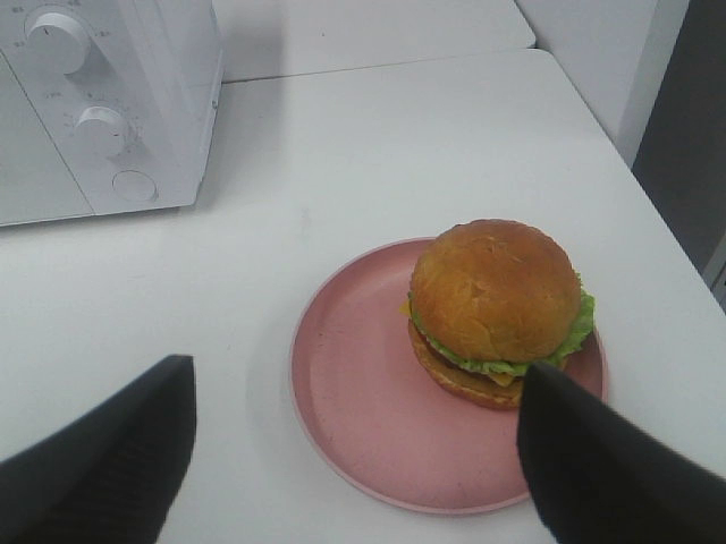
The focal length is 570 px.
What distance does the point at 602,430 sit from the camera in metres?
0.10

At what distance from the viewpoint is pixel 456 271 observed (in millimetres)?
329

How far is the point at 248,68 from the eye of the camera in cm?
72.5

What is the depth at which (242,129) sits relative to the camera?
0.63 metres

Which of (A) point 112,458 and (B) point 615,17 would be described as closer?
(A) point 112,458

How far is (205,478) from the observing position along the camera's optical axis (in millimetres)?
357

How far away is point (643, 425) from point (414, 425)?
14.2cm

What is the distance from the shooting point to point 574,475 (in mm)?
101

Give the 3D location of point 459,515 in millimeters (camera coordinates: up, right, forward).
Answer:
(-142, 52, 308)

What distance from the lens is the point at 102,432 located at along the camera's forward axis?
0.264 feet

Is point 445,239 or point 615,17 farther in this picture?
point 615,17

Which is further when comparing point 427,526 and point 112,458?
point 427,526

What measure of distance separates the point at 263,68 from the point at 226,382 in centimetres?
45.5

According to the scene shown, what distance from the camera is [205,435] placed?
1.239 feet

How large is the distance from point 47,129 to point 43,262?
0.12 metres

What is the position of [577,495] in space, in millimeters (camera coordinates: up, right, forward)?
(-43, 38, 100)

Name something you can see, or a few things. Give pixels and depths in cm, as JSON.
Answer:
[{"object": "burger", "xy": [496, 309], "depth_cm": 31.4}]

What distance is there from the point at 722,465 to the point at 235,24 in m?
0.76
